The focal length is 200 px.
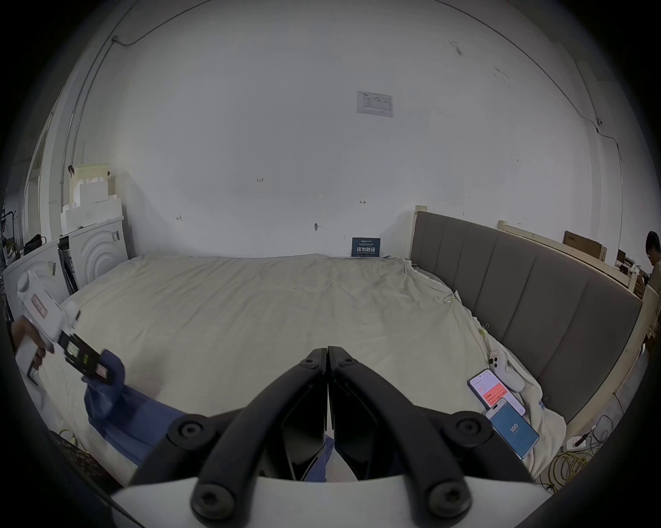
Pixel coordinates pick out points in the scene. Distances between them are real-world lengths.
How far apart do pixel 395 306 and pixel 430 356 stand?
23.5cm

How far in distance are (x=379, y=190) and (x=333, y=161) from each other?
0.32 meters

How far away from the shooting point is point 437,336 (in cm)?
47.0

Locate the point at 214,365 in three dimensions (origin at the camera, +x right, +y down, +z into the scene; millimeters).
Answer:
(-272, 238, 365)

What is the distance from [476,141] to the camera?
3.123ft

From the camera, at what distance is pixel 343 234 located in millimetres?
1177

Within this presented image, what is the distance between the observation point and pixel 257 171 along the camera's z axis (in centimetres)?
102.7

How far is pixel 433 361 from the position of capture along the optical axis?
1.287 feet

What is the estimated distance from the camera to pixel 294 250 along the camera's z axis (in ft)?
3.92

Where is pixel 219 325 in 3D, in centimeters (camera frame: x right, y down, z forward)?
(-33.0, 18.1, 49.8)

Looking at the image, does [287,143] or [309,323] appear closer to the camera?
[309,323]

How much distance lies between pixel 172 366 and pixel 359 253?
1.10m

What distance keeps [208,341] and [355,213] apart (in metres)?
0.99

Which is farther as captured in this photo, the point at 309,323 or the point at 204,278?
the point at 204,278

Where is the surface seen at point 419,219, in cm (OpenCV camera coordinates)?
(49.5, -25.0, 100.1)

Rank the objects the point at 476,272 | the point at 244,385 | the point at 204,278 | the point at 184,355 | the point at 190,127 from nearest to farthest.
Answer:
the point at 244,385 < the point at 184,355 < the point at 476,272 < the point at 204,278 < the point at 190,127

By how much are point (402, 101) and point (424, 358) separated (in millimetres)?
1360

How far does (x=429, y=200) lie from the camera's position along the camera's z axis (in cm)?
111.6

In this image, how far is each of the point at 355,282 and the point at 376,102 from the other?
107.5cm

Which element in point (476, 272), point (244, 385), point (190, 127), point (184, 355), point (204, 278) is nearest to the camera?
point (244, 385)

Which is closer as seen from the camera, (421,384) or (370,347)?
(421,384)

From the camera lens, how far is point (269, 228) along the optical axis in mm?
1145

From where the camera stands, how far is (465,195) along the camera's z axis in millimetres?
1097
